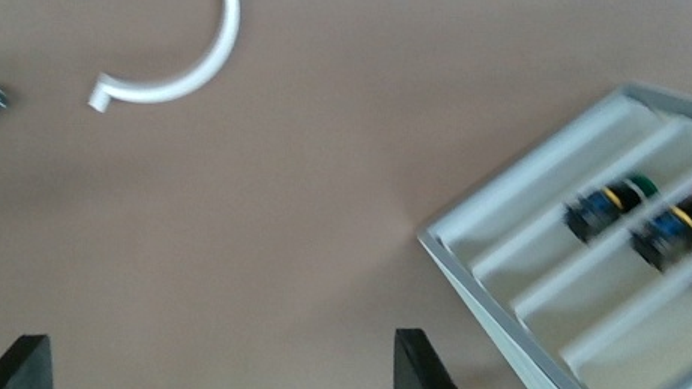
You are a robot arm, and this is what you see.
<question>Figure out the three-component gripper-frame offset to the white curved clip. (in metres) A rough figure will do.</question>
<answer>Approximately 0.10m left, 0.06m up and 0.36m forward.</answer>
